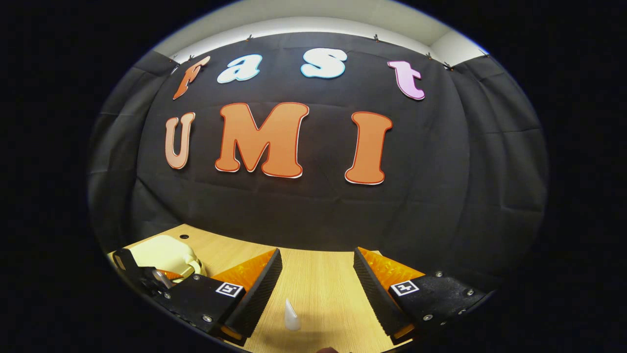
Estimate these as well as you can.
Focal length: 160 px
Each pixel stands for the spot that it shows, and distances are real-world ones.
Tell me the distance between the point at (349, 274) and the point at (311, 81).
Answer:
33.2 inches.
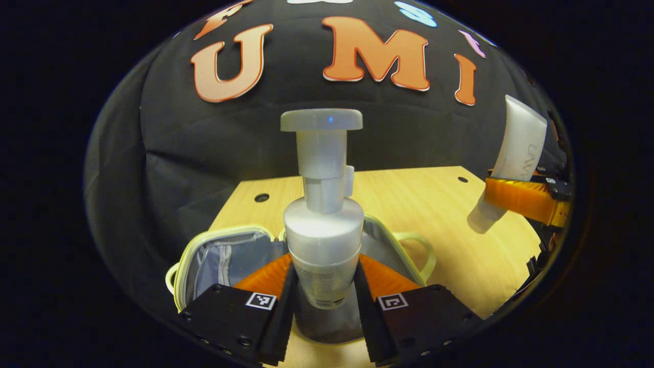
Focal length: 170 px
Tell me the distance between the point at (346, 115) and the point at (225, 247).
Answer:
15.5 inches.
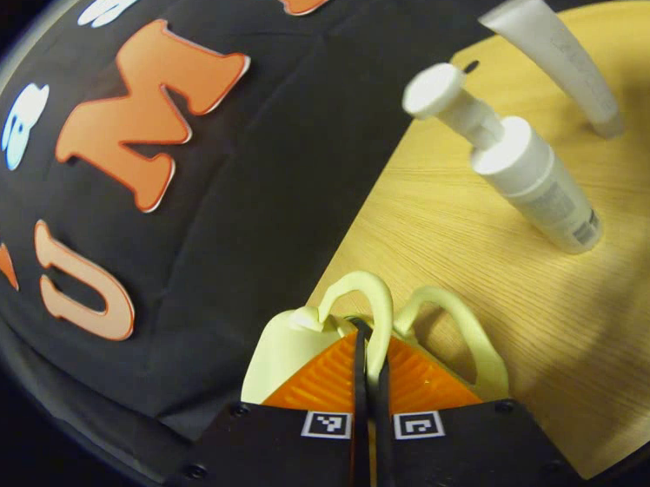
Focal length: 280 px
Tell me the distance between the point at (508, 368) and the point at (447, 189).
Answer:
10.5 inches.
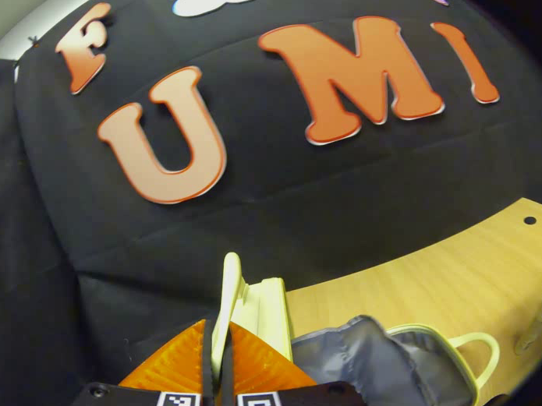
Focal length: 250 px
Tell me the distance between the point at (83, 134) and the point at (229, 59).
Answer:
15.5 inches.
